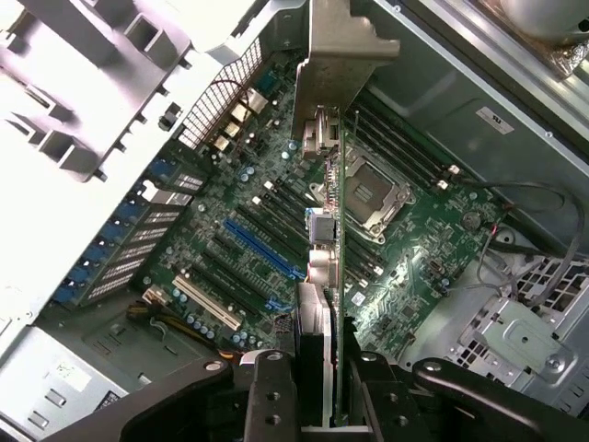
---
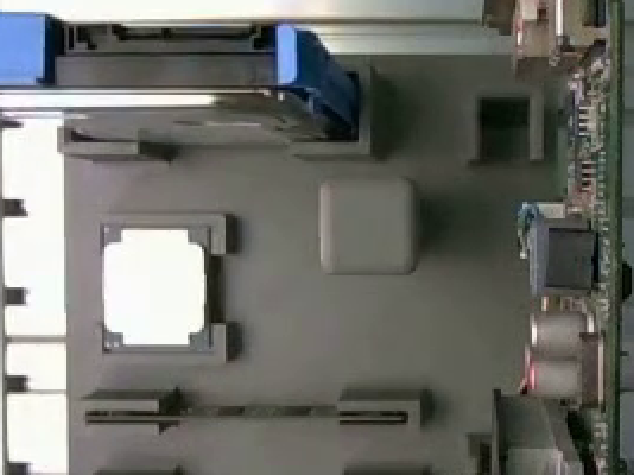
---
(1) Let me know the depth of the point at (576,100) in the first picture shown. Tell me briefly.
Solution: Looks like 42.5 cm.
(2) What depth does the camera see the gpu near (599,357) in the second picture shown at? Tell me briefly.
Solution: About 13.6 cm from the camera.
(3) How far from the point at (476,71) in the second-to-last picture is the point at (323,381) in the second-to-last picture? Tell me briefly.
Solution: Just about 23.6 cm.
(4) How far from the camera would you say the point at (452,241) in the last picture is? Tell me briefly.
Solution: The point at (452,241) in the last picture sits about 41.0 cm away.
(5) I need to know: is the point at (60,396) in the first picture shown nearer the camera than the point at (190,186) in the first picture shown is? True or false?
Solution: true
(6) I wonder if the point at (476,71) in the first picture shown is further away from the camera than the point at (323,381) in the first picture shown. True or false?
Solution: true
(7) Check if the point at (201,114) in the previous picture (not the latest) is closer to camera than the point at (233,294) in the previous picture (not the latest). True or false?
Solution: true
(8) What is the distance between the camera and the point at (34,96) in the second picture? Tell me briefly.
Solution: Approximately 28.3 cm.
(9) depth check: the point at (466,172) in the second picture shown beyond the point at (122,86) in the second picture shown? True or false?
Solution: true
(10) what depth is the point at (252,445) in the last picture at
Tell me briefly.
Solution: Its depth is about 42.5 cm.
